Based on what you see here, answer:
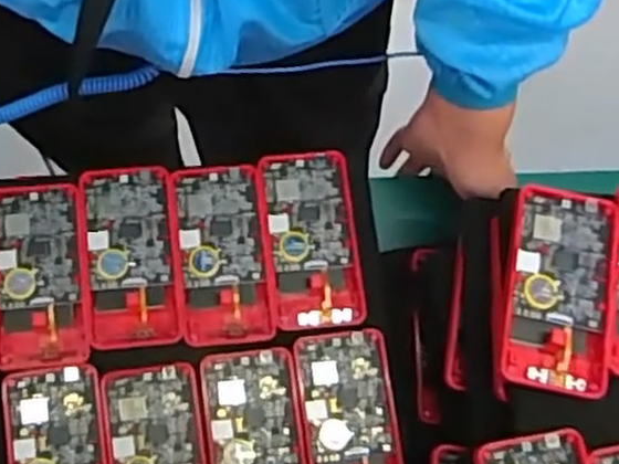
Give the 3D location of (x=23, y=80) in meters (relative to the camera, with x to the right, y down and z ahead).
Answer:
(-0.203, -0.108, 0.562)

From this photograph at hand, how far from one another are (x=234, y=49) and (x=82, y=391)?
0.781 ft

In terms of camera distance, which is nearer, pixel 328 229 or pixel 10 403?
pixel 10 403

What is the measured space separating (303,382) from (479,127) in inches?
7.86

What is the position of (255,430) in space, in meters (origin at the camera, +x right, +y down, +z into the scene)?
(-0.036, 0.130, 0.529)

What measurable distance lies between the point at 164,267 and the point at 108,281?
3.8 cm

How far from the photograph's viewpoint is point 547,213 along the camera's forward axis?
1.704 feet

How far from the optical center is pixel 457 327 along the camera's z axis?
54.3cm

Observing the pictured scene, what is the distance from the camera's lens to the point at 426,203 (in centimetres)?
69.1

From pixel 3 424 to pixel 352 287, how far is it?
0.25m

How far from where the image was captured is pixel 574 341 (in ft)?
1.65

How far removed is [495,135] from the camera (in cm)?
54.0

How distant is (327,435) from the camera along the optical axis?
0.54m

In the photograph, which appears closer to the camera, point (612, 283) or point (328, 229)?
point (612, 283)

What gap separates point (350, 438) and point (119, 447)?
0.495ft

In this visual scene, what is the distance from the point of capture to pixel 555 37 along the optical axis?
0.47 meters

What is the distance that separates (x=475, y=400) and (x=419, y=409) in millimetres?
62

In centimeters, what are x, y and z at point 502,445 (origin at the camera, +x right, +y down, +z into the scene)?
(11.0, 12.4, 48.1)

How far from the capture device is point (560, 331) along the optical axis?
1.635 feet

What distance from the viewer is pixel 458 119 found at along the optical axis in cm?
53.3

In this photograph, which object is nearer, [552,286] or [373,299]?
[552,286]
